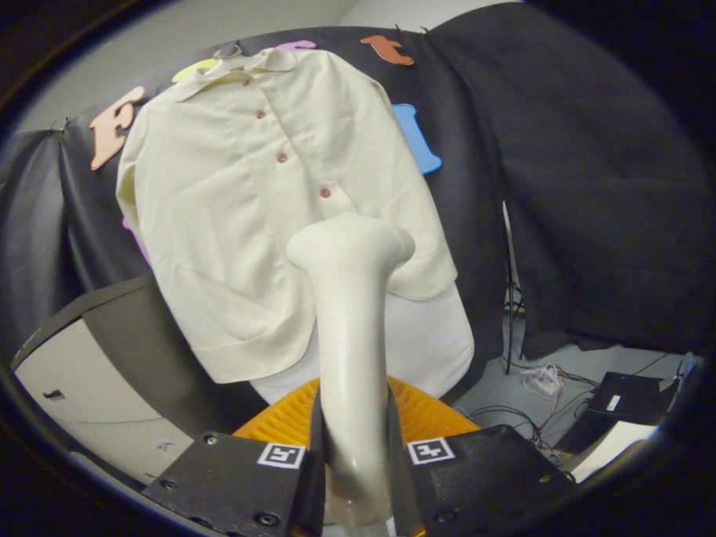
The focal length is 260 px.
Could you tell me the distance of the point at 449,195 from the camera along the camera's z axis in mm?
757

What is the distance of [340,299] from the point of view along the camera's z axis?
12.0cm

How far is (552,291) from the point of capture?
88.1 centimetres

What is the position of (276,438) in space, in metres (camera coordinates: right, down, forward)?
(-0.032, 0.075, 0.074)

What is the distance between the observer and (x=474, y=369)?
1073mm

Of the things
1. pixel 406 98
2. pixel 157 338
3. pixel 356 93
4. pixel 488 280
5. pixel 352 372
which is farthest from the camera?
pixel 488 280

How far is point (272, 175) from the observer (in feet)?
1.003

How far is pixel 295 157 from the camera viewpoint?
0.308 metres

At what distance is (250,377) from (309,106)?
1.502ft

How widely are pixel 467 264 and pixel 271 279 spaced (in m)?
0.704

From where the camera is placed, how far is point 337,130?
328mm

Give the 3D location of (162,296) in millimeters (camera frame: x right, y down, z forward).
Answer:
(-275, 43, 282)

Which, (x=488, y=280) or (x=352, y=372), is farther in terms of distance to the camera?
(x=488, y=280)

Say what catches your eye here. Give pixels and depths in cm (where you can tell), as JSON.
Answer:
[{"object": "cream short-sleeved shirt", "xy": [257, 195], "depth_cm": 30.5}, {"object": "white board", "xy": [429, 343], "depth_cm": 34.6}, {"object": "cream garment steamer", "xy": [351, 326], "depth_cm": 11.6}, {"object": "black box", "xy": [621, 398]}]

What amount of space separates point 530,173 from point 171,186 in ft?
3.323

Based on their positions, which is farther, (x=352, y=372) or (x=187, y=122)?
(x=187, y=122)

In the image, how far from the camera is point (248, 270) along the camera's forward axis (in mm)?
306

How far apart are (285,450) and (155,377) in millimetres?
316
